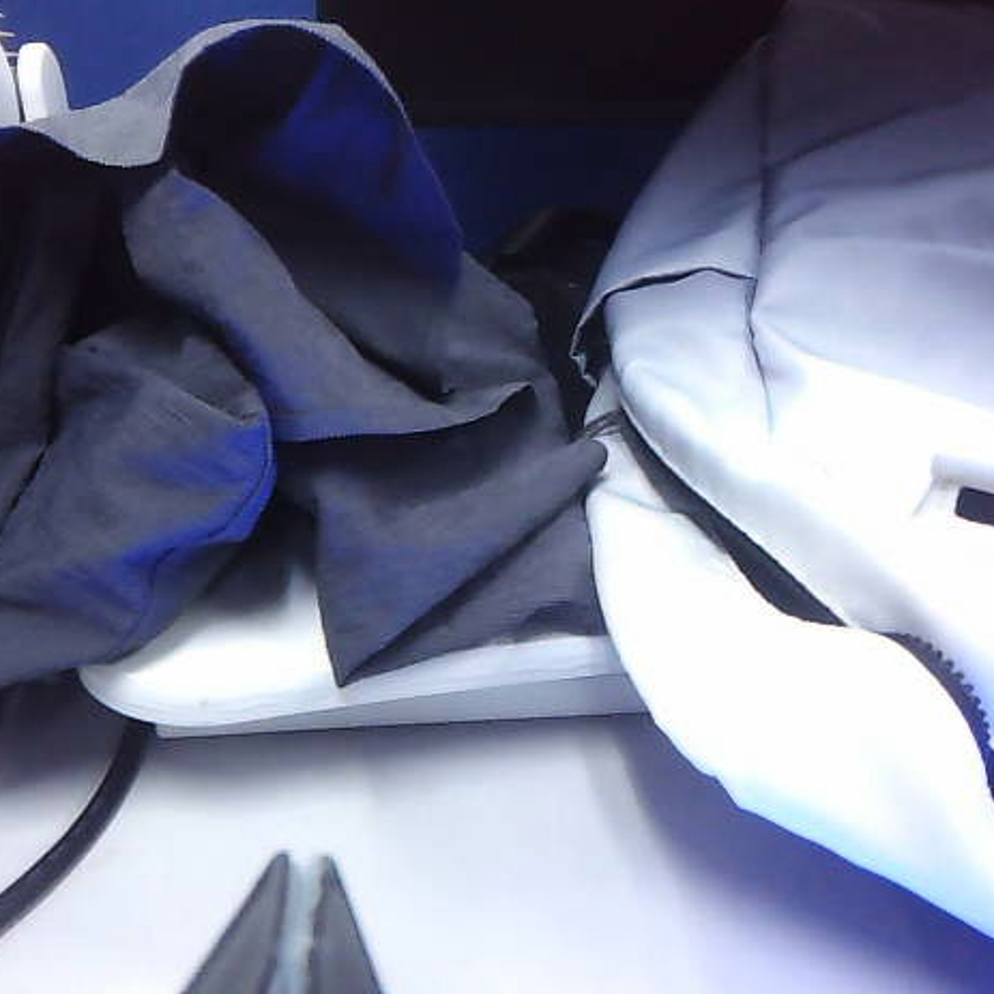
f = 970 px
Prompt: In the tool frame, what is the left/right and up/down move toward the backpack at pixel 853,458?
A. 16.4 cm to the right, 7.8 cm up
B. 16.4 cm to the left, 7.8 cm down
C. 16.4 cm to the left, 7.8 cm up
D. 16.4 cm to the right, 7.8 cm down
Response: D

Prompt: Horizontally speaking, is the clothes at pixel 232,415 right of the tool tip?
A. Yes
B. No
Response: B

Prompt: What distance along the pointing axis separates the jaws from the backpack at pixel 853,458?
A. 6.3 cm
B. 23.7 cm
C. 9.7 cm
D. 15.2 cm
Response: B

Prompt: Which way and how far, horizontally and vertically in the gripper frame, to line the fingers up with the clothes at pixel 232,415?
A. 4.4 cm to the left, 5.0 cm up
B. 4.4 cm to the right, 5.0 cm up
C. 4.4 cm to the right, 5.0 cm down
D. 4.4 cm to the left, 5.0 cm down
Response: D

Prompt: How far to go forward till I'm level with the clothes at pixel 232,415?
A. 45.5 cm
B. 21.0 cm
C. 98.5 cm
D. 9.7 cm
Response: B

